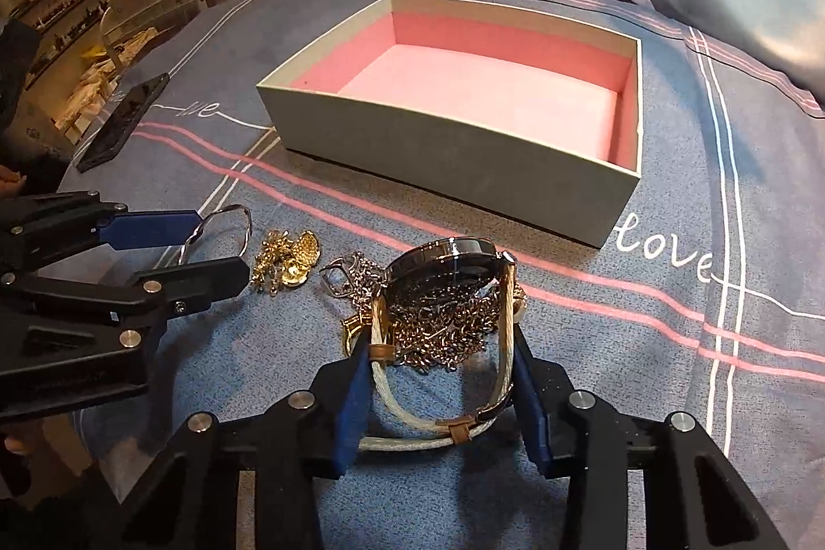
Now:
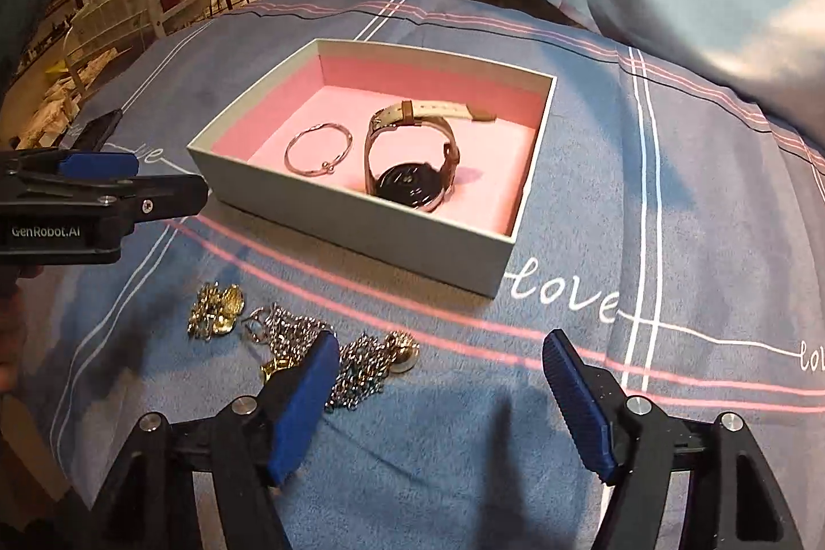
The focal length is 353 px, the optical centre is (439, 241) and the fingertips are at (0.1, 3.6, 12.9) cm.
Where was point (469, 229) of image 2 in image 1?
[588, 159]
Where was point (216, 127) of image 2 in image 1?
[289, 68]
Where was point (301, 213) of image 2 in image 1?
[388, 153]
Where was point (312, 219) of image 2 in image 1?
[400, 160]
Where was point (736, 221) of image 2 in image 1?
[801, 199]
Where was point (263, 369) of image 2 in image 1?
[345, 325]
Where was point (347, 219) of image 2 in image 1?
[444, 155]
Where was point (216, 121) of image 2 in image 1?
[289, 62]
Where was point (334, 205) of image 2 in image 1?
[431, 138]
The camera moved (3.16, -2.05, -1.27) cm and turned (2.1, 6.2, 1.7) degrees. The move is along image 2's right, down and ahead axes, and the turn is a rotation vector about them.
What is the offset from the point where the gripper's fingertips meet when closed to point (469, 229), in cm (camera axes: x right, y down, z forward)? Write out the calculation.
Match in image 1: (588, 159)
Lens distortion: too large to triangulate
Depth: about 13.8 cm
Right of the camera = (x - centre x) * depth / focal length = (469 - 439) * 13.8 / 353 = 1.2 cm
Down from the camera = (y - centre y) * depth / focal length = (229 - 241) * 13.8 / 353 = -0.5 cm
From the fingertips = (right, down, depth) - fingertips = (1.2, -0.5, 13.8) - (0.1, 3.6, 12.9) = (1.1, -4.1, 0.9) cm
Between the fingers? no
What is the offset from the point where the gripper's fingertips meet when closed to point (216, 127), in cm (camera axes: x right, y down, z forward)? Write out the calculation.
Match in image 1: (289, 68)
Lens distortion: too large to triangulate
Depth: about 18.8 cm
Right of the camera: about -14.5 cm
Down from the camera: about -7.4 cm
From the fingertips = (right, down, depth) - fingertips = (-14.5, -7.4, 18.8) - (0.1, 3.6, 12.9) = (-14.6, -11.0, 5.9) cm
Between the fingers? no
